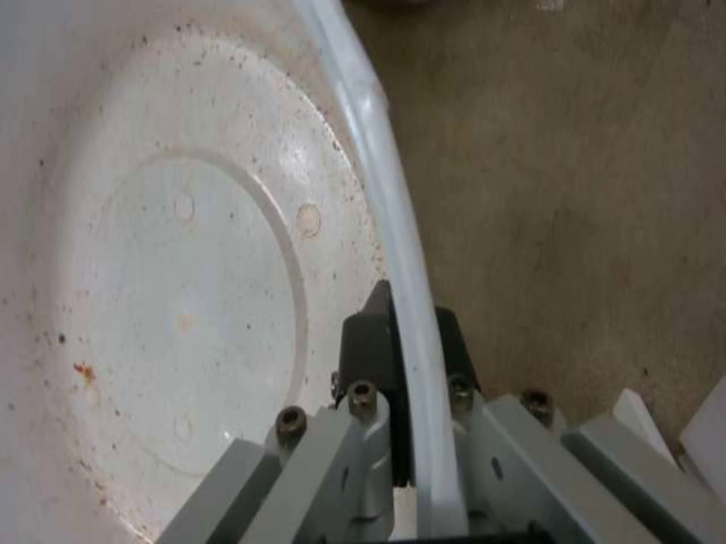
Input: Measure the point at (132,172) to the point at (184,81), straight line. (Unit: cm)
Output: My estimate is 4.3 cm.
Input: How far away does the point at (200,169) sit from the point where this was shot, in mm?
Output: Maybe 176 mm.
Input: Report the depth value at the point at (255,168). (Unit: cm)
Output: It's 17.3 cm away.
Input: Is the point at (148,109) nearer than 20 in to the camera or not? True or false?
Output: true
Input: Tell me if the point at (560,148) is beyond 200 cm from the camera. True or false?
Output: false
